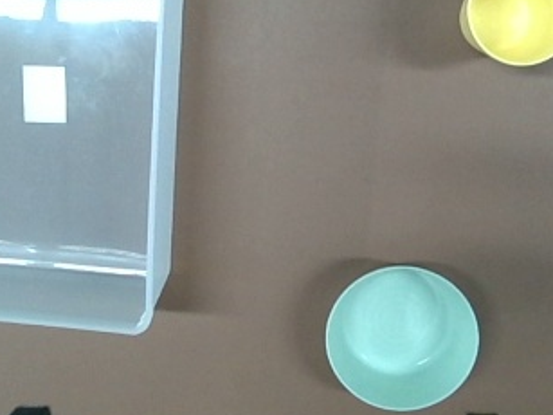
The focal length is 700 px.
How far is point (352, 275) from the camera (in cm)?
58.8
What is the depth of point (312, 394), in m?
0.61
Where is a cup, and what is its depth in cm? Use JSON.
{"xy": [523, 0], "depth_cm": 54.2}
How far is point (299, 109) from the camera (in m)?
0.57
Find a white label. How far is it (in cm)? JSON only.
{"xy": [42, 94], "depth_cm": 57.2}
